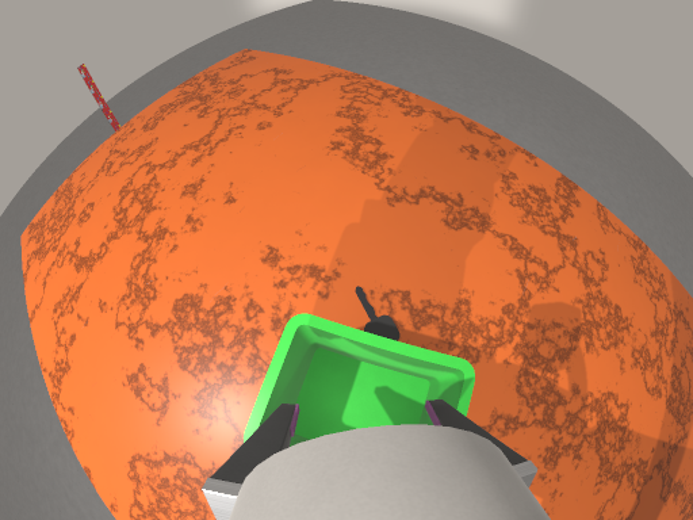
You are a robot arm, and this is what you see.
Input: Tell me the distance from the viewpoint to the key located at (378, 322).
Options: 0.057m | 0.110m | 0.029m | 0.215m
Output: 0.215m
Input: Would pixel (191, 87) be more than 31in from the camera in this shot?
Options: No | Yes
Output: No
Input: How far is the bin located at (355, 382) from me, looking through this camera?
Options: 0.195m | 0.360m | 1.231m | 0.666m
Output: 0.195m
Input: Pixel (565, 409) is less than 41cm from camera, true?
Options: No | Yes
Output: Yes
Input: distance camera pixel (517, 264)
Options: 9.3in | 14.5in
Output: 9.3in
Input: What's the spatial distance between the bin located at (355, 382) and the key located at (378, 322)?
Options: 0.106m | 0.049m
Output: 0.049m
